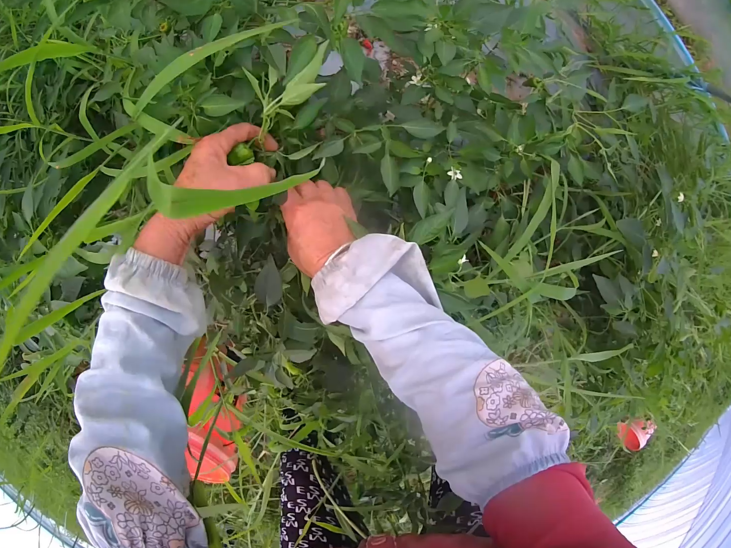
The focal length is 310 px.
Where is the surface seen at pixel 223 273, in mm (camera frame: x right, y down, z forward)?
(-191, 0, 379)

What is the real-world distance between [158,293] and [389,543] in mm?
288

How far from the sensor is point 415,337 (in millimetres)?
253

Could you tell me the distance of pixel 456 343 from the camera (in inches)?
9.69

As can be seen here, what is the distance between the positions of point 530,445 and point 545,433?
0.050 ft

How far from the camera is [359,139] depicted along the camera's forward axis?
32.0 cm

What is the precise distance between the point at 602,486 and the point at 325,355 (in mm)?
2833

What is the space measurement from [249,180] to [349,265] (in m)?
0.115

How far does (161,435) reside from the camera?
6.14 inches

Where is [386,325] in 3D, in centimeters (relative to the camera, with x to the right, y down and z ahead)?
(1.8, 4.3, 25.7)

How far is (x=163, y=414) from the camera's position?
16.6 cm

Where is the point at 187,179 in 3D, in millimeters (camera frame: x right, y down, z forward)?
(-149, -78, 216)

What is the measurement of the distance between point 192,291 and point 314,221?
13.4cm

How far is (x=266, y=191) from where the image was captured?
0.483 ft

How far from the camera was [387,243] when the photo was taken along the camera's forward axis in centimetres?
28.8

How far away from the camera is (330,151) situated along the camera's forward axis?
0.310 m

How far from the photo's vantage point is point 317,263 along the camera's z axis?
0.292 metres
